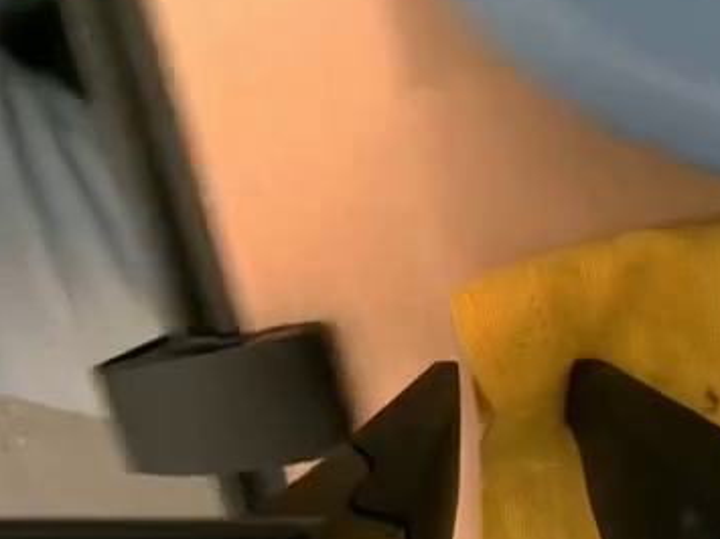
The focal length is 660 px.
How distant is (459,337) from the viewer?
0.314 ft

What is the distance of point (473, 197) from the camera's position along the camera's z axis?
92 millimetres

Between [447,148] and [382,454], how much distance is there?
0.141ft

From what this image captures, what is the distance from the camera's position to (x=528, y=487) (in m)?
0.097

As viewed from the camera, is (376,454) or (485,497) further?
(485,497)

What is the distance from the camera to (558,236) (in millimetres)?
91

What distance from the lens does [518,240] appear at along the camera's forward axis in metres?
0.093

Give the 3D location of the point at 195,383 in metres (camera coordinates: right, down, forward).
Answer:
(-0.026, 0.018, 0.109)

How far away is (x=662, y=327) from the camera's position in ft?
0.292

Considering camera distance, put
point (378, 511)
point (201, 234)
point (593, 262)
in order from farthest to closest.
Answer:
point (201, 234) > point (593, 262) > point (378, 511)

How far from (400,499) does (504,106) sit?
5.3 cm

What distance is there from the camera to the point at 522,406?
3.74 inches

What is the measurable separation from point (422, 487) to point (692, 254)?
0.051m

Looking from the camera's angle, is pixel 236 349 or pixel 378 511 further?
pixel 236 349

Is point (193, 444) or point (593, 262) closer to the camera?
point (593, 262)

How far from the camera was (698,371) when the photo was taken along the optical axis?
3.50 inches

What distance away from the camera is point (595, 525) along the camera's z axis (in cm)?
9.7

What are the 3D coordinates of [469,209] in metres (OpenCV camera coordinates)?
(0.016, -0.009, 0.093)

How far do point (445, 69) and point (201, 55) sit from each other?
0.038m

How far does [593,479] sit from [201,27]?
0.088m

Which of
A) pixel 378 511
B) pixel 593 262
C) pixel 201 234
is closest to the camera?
pixel 378 511

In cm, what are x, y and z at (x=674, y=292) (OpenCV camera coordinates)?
(4.5, 0.3, 8.8)
